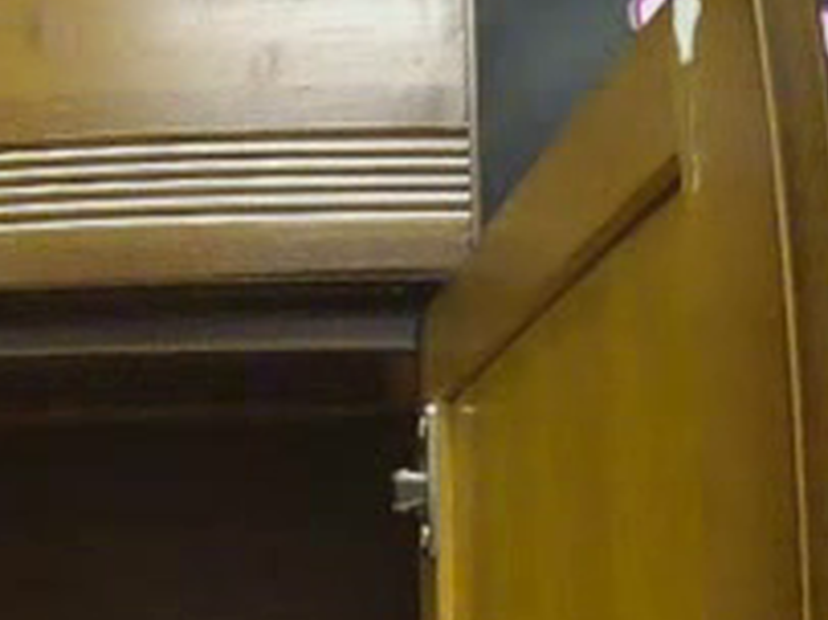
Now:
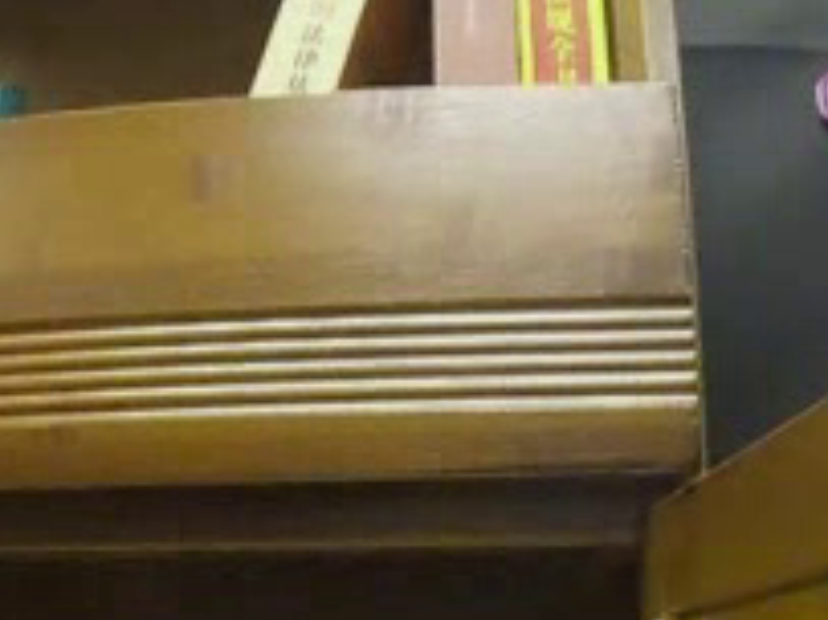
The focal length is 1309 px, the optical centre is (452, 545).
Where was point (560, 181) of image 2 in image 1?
[360, 31]
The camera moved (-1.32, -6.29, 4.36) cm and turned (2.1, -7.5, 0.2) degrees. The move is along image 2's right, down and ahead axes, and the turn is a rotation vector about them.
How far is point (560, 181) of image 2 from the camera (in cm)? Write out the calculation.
Same point in image 1: (360, 31)
Lens distortion: too large to triangulate
Estimated depth ≈ 42.8 cm
